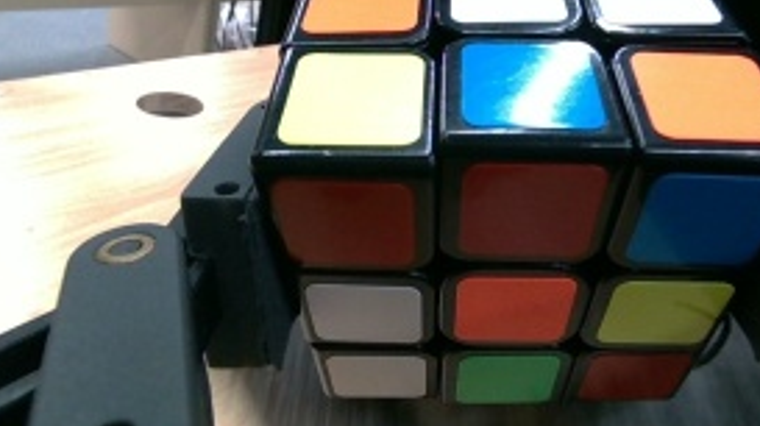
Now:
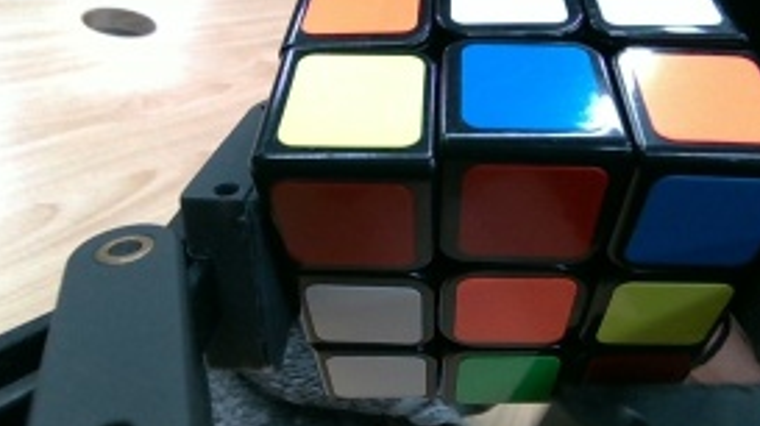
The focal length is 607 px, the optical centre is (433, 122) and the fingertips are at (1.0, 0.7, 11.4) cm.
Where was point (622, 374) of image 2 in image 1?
[687, 360]
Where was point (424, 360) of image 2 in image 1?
[557, 357]
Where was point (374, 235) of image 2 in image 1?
[493, 226]
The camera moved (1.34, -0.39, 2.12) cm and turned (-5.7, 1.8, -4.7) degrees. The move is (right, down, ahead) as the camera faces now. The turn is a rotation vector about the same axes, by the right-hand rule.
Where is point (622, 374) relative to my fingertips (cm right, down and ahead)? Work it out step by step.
In image 1: (687, 360)
Lens distortion: small
Without the rotation = (687, 360) rotated by (5.7, -1.8, 4.7) degrees = (640, 309)
Shift in y = 309 - 374 = -65 px
Pixels from centre = 309 - 122 = 187 px
Depth = (focal length × move down - pixels from centre × move ahead) / shift = (607 × (-0.39) - 187 × 2.12) / (-65) = (-236.73 - 396.44) / (-65) = -633.17 / (-65) = 9.7 cm
Right of the camera = (x - centre x) × depth / focal length = (622 - 433) × 9.7 / 607 = 3.0 cm
Down from the camera = (y - centre y) × depth / focal length = (374 - 122) × 9.7 / 607 = 4.0 cm
Offset = (right, down, depth) - fingertips = (3.0, 4.0, 9.7) - (1.0, 0.7, 11.4) = (2.0, 3.3, -1.7) cm
Between the fingers? no
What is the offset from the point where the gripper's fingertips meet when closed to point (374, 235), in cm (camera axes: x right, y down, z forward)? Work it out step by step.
In image 1: (493, 226)
Lens distortion: small
Without the rotation = (493, 226) rotated by (5.7, -1.8, 4.7) degrees = (467, 168)
Shift in x = 467 - 374 = 93 px
Pixels from centre = 467 - 433 = 34 px
Depth = (focal length × move right - pixels from centre × move ahead) / shift = (607 × 1.34 - 34 × 2.12) / 93 = (813.38 - 72.08) / 93 = 741.3 / 93 = 8.0 cm
Right of the camera = (x - centre x) × depth / focal length = (374 - 433) × 8.0 / 607 = -0.8 cm
Down from the camera = (y - centre y) × depth / focal length = (235 - 122) × 8.0 / 607 = 1.5 cm
Offset = (right, down, depth) - fingertips = (-0.8, 1.5, 8.0) - (1.0, 0.7, 11.4) = (-1.8, 0.8, -3.4) cm
Between the fingers? maybe
